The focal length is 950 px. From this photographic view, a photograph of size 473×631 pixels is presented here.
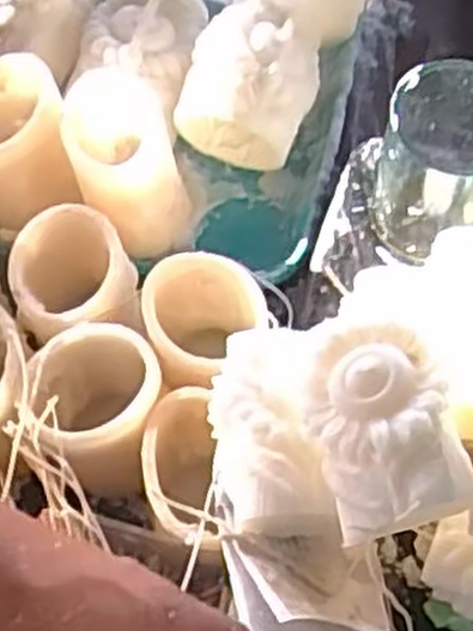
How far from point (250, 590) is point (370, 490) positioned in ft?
0.249

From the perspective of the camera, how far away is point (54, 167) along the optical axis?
56.9 centimetres

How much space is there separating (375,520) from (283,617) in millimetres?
61

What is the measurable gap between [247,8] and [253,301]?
21.3cm

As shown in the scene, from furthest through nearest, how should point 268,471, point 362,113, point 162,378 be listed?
point 362,113 → point 162,378 → point 268,471

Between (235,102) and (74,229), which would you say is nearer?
(74,229)

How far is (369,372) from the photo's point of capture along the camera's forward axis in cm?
39.6

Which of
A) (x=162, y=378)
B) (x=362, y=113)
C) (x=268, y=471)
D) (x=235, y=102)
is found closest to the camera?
(x=268, y=471)

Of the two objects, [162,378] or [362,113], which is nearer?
[162,378]

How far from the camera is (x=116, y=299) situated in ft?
1.675

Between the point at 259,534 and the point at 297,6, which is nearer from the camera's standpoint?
the point at 259,534

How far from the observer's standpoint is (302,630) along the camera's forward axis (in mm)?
401

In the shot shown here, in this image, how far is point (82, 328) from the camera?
490mm

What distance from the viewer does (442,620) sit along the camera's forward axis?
0.454 meters

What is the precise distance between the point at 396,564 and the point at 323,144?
10.98 inches

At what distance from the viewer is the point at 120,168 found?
1.754ft

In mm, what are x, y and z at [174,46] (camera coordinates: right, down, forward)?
(-39, -173, 631)

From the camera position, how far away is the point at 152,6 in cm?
63.7

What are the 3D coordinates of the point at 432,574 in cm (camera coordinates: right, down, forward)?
(9.3, 12.3, 43.9)

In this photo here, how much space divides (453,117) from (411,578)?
0.843 feet

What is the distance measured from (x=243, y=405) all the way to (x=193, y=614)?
107 mm

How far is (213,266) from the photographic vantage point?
1.677 ft

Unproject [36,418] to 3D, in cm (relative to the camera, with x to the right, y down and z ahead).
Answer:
(-9.7, 5.1, 46.9)
